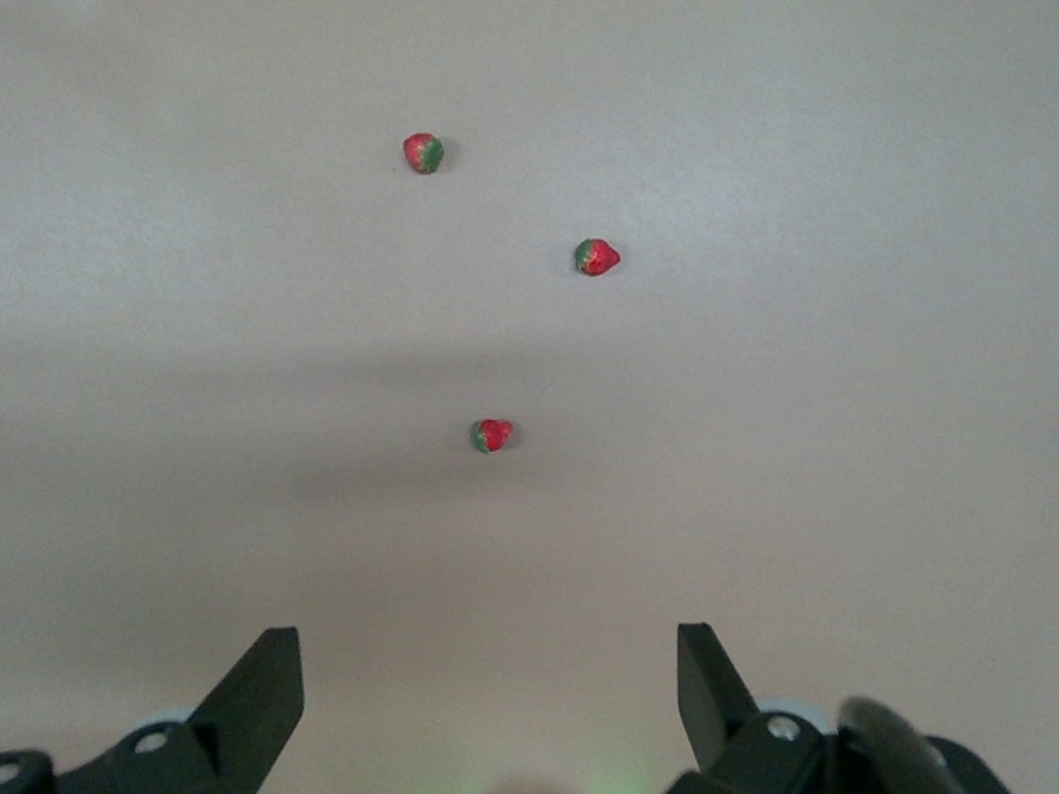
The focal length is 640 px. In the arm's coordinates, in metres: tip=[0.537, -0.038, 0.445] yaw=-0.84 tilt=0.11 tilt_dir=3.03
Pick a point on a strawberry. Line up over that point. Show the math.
Strawberry: at (593, 257)
Spot straight below the gripper: (558, 371)
Error right in the picture ≈ 0.032 m
Error up in the picture ≈ 0.104 m
Picture right, in the arm's axes = (cos(yaw), sin(yaw)) = (cos(-0.84), sin(-0.84)) = (0.667, -0.745)
Picture up, in the arm's axes = (-sin(yaw), cos(yaw)) = (0.745, 0.667)
Move = error right * picture right + error up * picture up = 0.032 * (0.667, -0.745) + 0.104 * (0.745, 0.667) = (0.099, 0.046) m
Target = tip + move = (0.537, -0.038) + (0.099, 0.046) = (0.636, 0.008) m
Distance to move = sqrt(0.099^2 + 0.046^2) = 0.109 m
Already lined up (within 0.02 m)? 0.109 >= 0.02, so no
